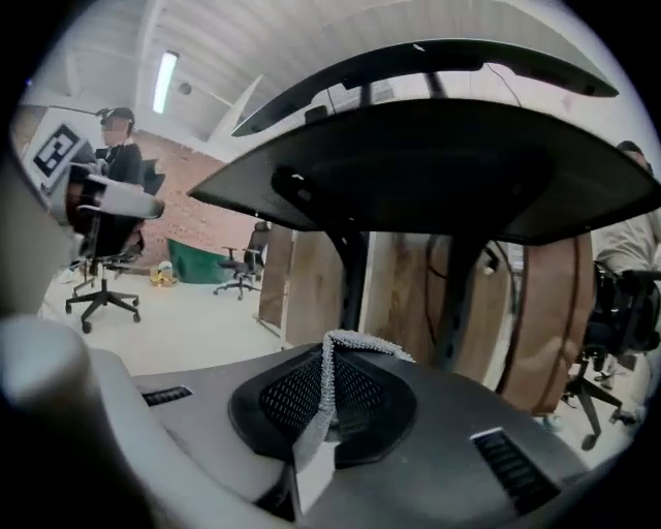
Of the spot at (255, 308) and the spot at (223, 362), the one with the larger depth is the spot at (255, 308).
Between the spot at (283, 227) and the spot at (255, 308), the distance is 1.143 metres.
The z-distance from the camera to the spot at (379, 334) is 0.406 metres.
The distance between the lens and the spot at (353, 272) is 0.301 metres.
